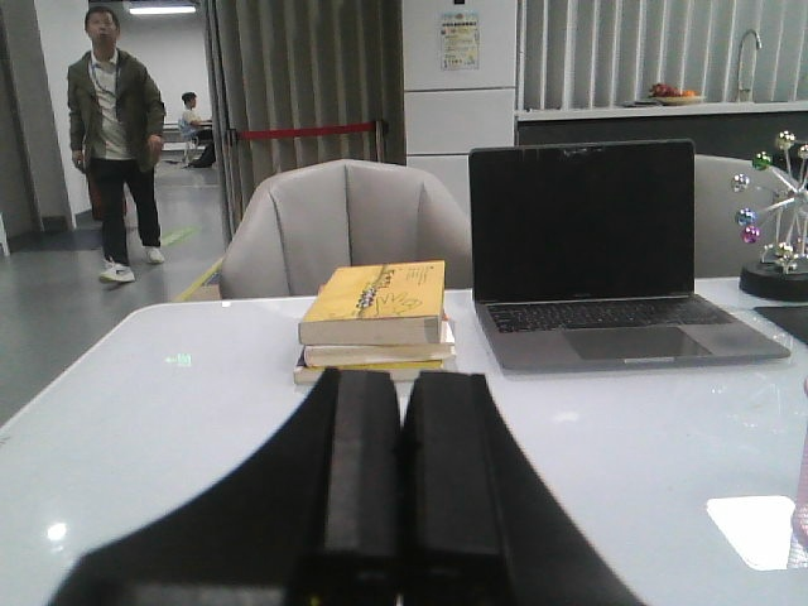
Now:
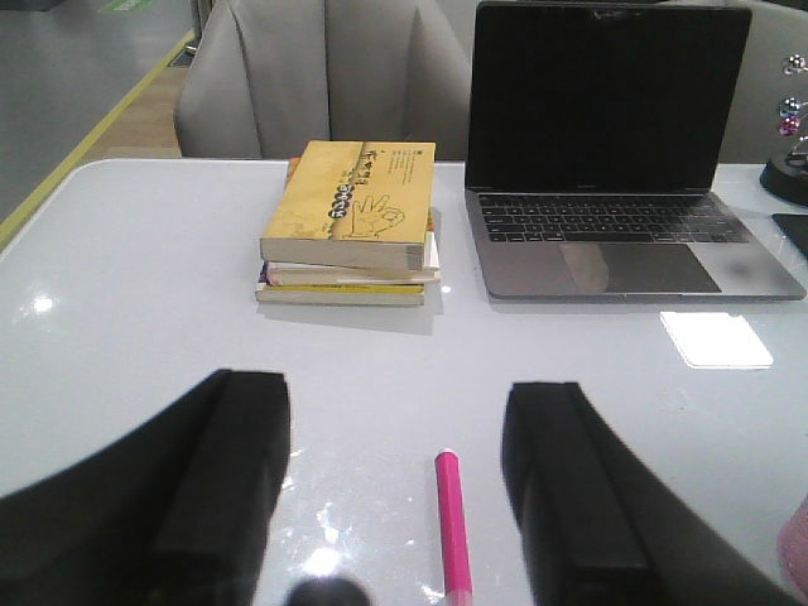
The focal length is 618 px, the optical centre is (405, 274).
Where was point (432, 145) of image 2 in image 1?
[442, 263]
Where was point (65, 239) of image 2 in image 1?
[125, 354]
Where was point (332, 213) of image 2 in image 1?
[359, 305]
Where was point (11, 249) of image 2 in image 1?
[78, 363]
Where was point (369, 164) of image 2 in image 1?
[389, 277]
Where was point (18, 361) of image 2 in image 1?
[84, 433]
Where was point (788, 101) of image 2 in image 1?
[743, 211]
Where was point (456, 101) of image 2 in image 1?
[460, 249]
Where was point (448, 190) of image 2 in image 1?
[460, 307]
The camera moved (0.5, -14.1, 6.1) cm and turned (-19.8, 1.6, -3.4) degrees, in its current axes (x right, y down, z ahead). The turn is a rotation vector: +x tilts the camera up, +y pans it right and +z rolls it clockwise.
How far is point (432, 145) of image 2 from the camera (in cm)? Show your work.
In image 1: (442, 263)
Lens distortion: small
Corrected for the turn = (442, 263) rotated by (19.8, -1.6, 3.4) degrees = (434, 41)
Shift in y = 41 - 145 = -104 px
Pixels from centre = 41 - 274 = -233 px
Depth = (focal length * move down - pixels from centre * move ahead) / shift = (618 * (-14.1) - (-233) * 6.1) / (-104) = (-8713.8 - (-1421.3)) / (-104) = -7292.5 / (-104) = 70.1 cm
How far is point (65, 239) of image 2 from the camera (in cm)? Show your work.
In image 1: (125, 354)
Lens distortion: small
Corrected for the turn = (125, 354) rotated by (19.8, -1.6, 3.4) degrees = (100, 119)
Shift in y = 119 - 239 = -120 px
Pixels from centre = 119 - 274 = -155 px
Depth = (focal length * move down - pixels from centre * move ahead) / shift = (618 * (-14.1) - (-155) * 6.1) / (-120) = (-8713.8 - (-945.5)) / (-120) = -7768.3 / (-120) = 64.7 cm
